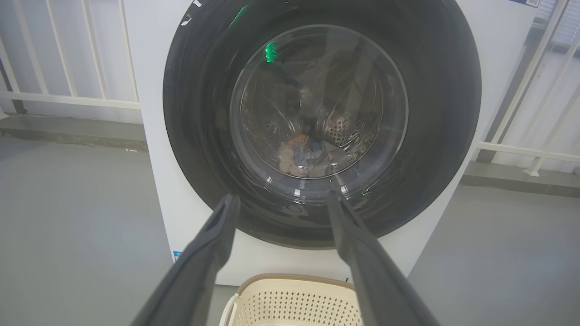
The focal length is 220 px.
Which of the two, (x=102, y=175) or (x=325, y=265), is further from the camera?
(x=102, y=175)

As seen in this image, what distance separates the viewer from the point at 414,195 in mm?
381

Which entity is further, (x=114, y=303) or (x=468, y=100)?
(x=114, y=303)

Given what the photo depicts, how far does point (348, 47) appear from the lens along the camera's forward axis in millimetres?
321

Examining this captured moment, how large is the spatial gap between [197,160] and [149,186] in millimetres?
551

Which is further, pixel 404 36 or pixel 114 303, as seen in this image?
pixel 114 303

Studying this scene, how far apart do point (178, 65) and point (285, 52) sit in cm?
15.1

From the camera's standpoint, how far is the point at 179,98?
0.313 metres

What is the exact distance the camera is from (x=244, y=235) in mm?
475

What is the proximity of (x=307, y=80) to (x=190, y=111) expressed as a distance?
0.189 meters

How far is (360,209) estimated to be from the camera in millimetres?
412

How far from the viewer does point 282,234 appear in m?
0.422

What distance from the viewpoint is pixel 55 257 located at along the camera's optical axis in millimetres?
576

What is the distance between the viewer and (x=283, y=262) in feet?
1.682

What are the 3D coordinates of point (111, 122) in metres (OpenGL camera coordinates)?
(-0.796, 0.158, -0.967)

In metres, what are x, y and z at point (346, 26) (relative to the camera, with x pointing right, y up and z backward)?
(0.076, 0.177, -0.296)

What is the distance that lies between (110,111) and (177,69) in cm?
90.0
